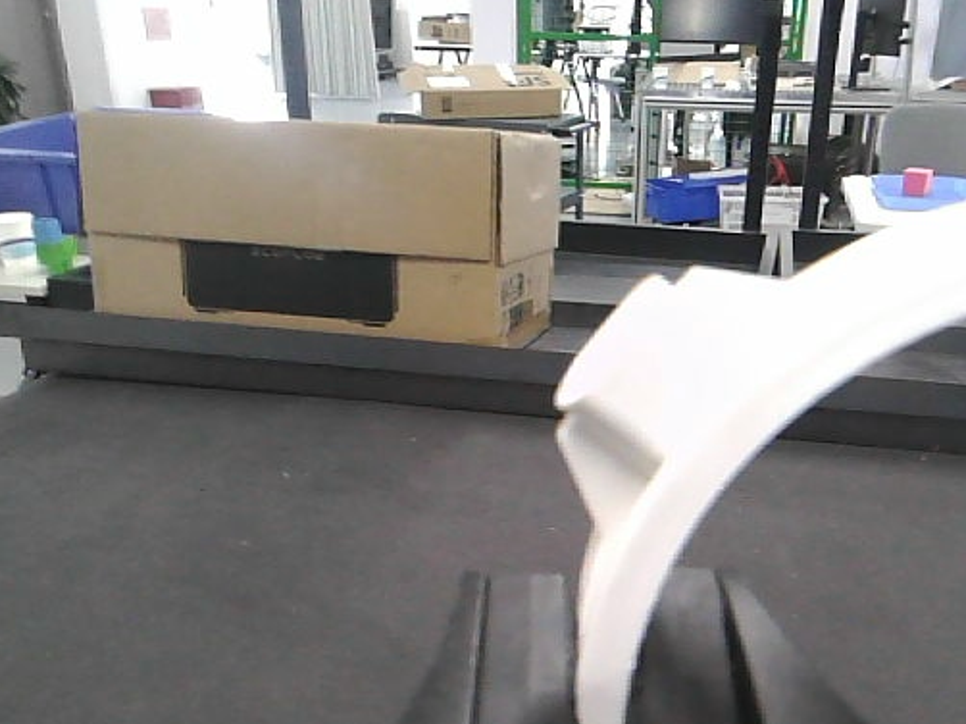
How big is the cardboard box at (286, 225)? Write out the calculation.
Real size ≈ 49.9 cm
Edge pixels: (88, 215), (555, 240)
Size in the image = √((555 − 88)² + (240 − 215)²) = 468 px
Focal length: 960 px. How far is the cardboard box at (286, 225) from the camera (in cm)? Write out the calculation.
Distance from the camera = focal length × real size / size in the image = 960 × 49.9 / 468 = 102.4 cm
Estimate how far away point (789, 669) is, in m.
0.09
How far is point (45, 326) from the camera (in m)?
1.05
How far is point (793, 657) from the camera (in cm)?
9.4
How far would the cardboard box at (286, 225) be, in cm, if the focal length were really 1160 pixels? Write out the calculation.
Distance from the camera = focal length × real size / size in the image = 1160 × 49.9 / 468 = 123.7 cm
